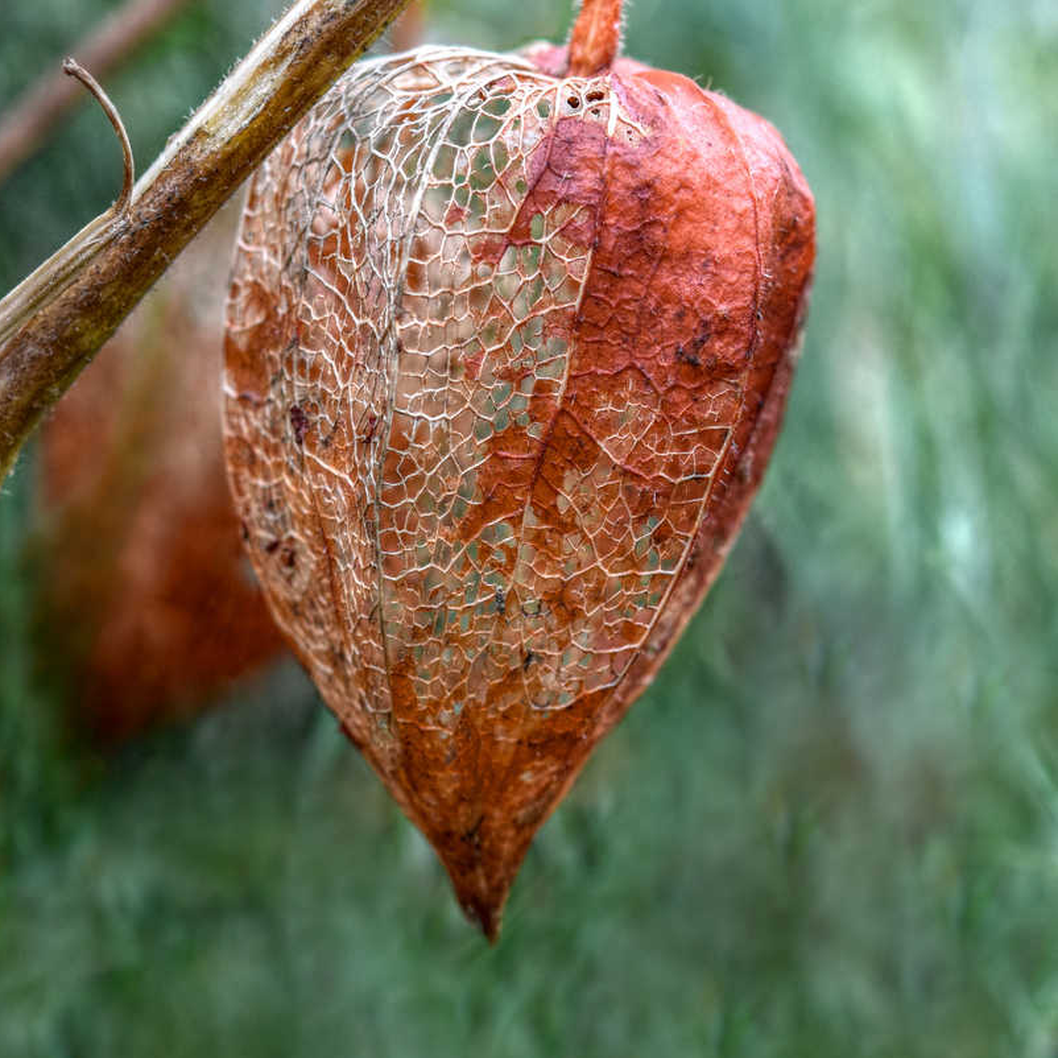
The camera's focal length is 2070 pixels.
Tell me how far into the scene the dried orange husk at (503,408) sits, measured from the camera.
About 11.9 centimeters.

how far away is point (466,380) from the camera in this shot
About 11.9 centimeters.

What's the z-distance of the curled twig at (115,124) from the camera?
About 10.9 centimeters.

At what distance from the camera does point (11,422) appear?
About 11.1 centimeters.

